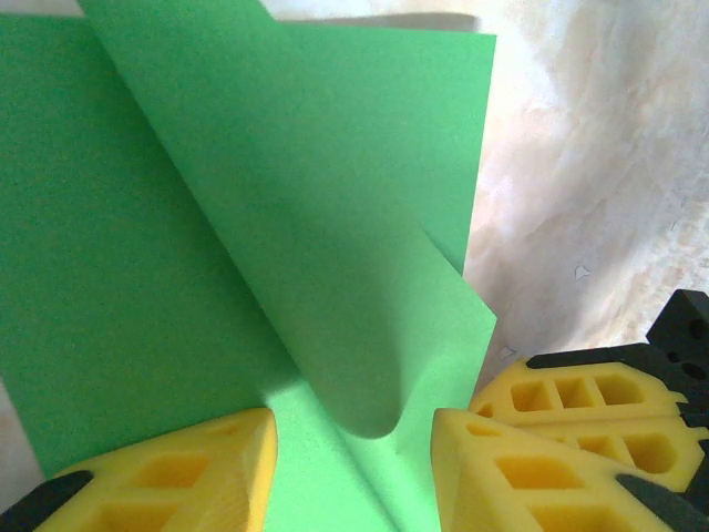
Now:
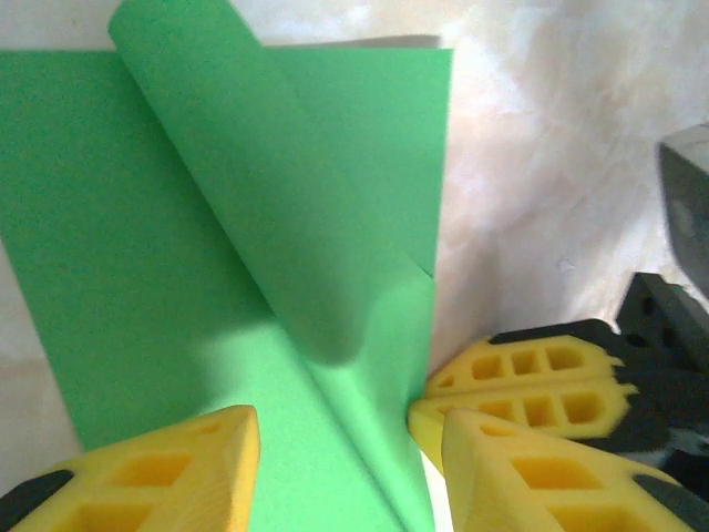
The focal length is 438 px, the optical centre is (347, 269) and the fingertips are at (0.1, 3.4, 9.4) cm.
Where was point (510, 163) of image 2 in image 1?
[537, 164]
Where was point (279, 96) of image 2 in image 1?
[305, 83]
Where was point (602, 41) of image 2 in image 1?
[634, 30]
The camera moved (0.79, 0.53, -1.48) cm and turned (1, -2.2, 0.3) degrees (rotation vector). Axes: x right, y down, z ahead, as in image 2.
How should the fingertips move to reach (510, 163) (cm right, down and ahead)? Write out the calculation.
Match in image 1: (537, 164)
Lens distortion: small
Corrected for the turn = (537, 164) rotated by (-1, 2.2, -0.3) degrees = (556, 169)
Disparity in x = 556 − 510 = 46 px
Pixels from centre = 556 − 347 = 209 px
Depth = (focal length × move right − pixels from centre × move ahead) ÷ disparity = (438 × 0.79 − 209 × (-1.48)) ÷ 46 = (346.02 − (-309.32)) ÷ 46 = 655.34 ÷ 46 = 14.2 cm
Right of the camera = (x − centre x) × depth ÷ focal length = (510 − 347) × 14.2 ÷ 438 = 5.3 cm
Down from the camera = (y − centre y) × depth ÷ focal length = (163 − 269) × 14.2 ÷ 438 = -3.4 cm
Offset = (right, down, depth) − fingertips = (5.3, -3.4, 14.2) − (0.1, 3.4, 9.4) = (5.2, -6.8, 4.8) cm
Is that point where the fingertips would close? no
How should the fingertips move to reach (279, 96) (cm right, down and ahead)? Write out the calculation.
Match in image 1: (305, 83)
Lens distortion: small
Corrected for the turn = (305, 83) rotated by (-1, 2.2, -0.3) degrees = (321, 93)
Disparity in x = 321 − 279 = 42 px
Pixels from centre = 321 − 347 = -26 px
Depth = (focal length × move right − pixels from centre × move ahead) ÷ disparity = (438 × 0.79 − (-26) × (-1.48)) ÷ 42 = (346.02 − 38.48) ÷ 42 = 307.54 ÷ 42 = 7.3 cm
Right of the camera = (x − centre x) × depth ÷ focal length = (279 − 347) × 7.3 ÷ 438 = -1.1 cm
Down from the camera = (y − centre y) × depth ÷ focal length = (96 − 269) × 7.3 ÷ 438 = -2.9 cm
Offset = (right, down, depth) − fingertips = (-1.1, -2.9, 7.3) − (0.1, 3.4, 9.4) = (-1.2, -6.3, -2.1) cm
Is that point where the fingertips would close? no
